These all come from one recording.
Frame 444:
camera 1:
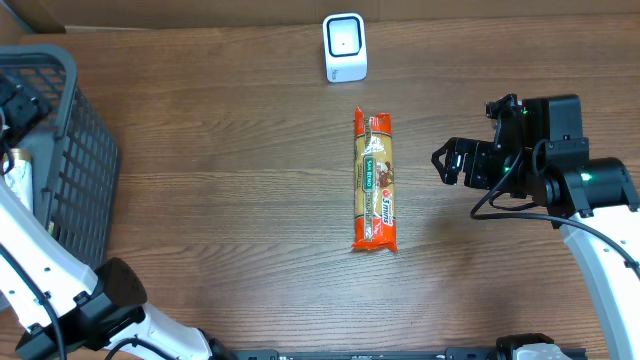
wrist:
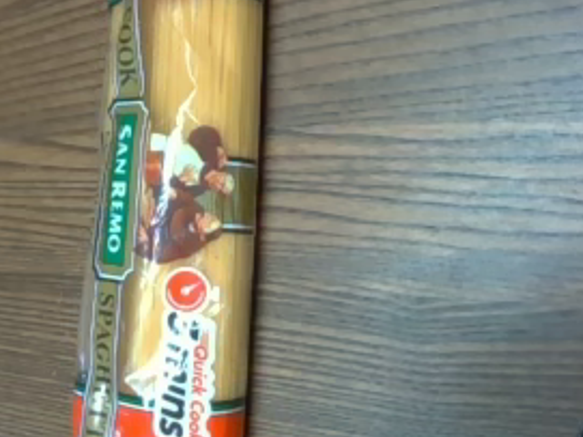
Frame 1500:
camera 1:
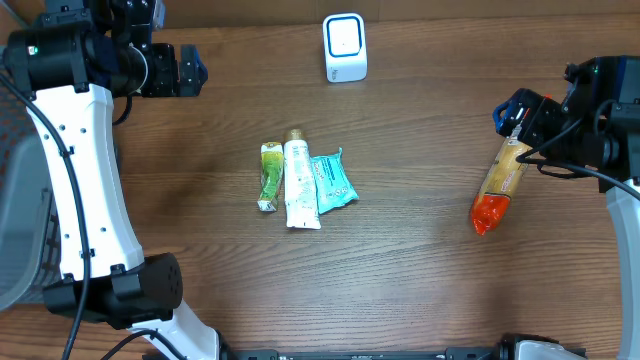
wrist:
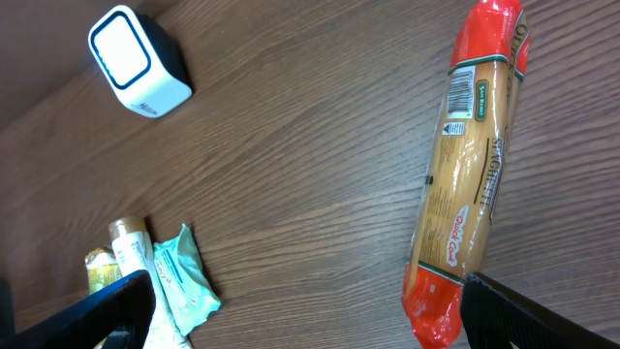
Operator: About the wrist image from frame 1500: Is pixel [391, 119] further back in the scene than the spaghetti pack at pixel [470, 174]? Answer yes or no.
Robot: Yes
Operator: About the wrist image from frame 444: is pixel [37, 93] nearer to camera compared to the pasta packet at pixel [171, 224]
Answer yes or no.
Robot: No
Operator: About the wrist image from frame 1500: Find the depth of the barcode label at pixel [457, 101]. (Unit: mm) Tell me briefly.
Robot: Approximately 272 millimetres.
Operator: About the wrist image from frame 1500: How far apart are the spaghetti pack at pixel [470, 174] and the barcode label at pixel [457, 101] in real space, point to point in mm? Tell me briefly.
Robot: roughly 66 millimetres
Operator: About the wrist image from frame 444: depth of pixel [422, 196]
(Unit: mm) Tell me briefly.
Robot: Estimated at 301 millimetres.
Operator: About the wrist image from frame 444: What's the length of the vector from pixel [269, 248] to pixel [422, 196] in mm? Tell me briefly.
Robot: Somewhere around 72 millimetres.
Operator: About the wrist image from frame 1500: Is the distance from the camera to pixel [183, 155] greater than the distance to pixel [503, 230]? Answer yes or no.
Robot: Yes
